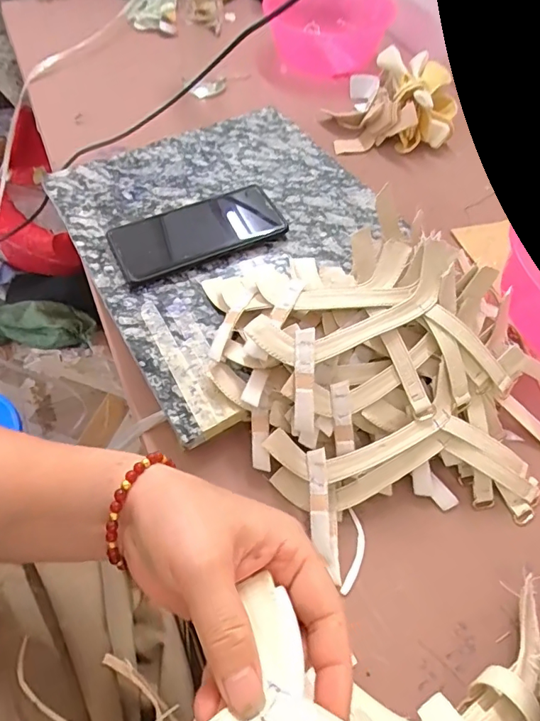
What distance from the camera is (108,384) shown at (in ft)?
4.006

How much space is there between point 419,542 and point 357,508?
50mm

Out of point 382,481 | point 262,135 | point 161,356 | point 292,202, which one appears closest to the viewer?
point 382,481

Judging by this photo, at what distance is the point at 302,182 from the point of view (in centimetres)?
51.1

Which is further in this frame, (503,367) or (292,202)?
(292,202)

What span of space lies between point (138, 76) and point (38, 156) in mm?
330

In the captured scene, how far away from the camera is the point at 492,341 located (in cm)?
37.8

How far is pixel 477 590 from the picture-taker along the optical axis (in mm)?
335

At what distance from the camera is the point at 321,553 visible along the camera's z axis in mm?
332

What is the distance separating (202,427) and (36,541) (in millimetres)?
129

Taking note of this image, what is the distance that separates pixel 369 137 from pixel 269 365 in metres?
0.411

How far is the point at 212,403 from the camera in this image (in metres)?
0.364

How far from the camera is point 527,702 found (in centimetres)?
26.2

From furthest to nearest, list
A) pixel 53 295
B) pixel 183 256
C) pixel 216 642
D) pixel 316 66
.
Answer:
pixel 53 295 → pixel 316 66 → pixel 183 256 → pixel 216 642

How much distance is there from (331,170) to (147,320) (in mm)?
273

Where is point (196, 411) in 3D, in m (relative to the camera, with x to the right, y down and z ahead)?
(-0.055, 0.039, 0.361)

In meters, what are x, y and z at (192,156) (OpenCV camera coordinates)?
(-0.087, -0.228, 0.528)

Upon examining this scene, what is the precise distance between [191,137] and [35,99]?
334 millimetres

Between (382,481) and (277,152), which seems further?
(277,152)

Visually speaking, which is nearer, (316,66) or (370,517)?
(370,517)

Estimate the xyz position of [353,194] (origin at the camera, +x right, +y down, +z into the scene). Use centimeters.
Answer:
(8.9, -17.5, 50.1)

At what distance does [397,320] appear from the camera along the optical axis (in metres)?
0.336

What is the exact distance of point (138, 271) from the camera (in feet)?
1.388
